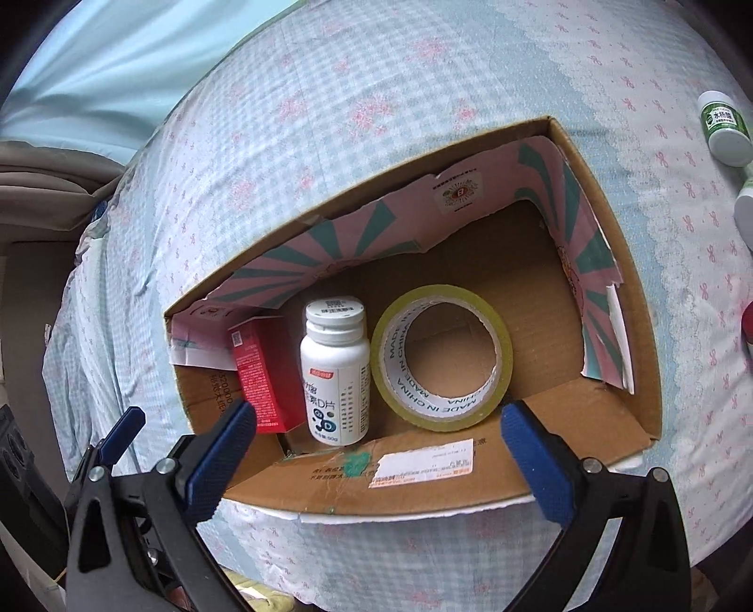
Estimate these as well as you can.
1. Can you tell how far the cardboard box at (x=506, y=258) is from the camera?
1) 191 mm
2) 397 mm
1)
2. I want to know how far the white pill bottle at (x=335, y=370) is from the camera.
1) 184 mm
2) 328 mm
1)
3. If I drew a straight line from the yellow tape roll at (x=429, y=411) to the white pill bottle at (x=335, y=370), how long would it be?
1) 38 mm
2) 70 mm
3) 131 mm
2)
